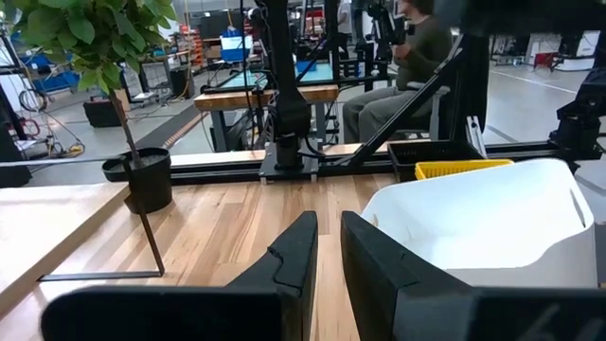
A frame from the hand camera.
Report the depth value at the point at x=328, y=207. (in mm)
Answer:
556 millimetres
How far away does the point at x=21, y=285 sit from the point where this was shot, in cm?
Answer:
23.3 centimetres
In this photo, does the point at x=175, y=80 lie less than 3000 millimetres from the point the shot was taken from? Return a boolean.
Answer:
False
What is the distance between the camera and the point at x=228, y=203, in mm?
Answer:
600 millimetres
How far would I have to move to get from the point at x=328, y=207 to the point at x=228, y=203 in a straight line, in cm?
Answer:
19.6 centimetres
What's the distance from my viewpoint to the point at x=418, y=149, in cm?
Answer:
65.1 centimetres
